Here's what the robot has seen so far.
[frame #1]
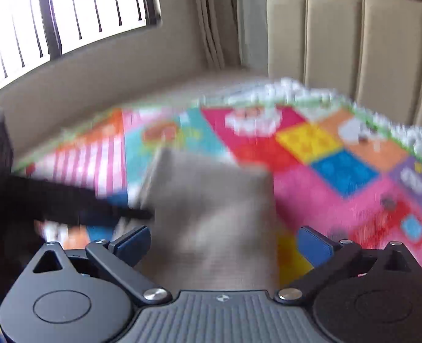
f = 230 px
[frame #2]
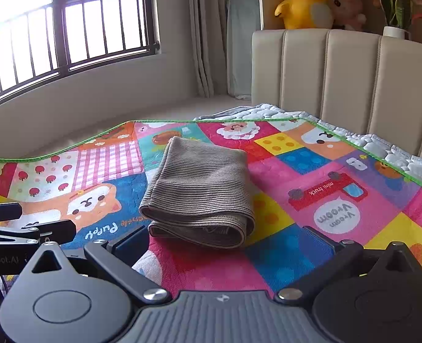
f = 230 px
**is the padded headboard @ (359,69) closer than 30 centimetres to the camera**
No.

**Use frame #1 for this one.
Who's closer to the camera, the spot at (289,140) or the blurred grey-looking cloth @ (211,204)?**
The blurred grey-looking cloth @ (211,204).

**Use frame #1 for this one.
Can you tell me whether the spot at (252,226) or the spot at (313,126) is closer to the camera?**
The spot at (252,226).

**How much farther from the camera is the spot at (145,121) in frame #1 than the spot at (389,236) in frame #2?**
27.3 centimetres.

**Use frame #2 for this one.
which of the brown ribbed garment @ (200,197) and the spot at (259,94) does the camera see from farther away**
The spot at (259,94).

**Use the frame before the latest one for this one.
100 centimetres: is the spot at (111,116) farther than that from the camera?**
No.

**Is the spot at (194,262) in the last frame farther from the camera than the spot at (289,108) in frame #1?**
No.

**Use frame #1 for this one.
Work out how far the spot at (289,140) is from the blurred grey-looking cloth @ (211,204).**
23.6 centimetres.

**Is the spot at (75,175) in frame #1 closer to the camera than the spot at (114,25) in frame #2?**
Yes.

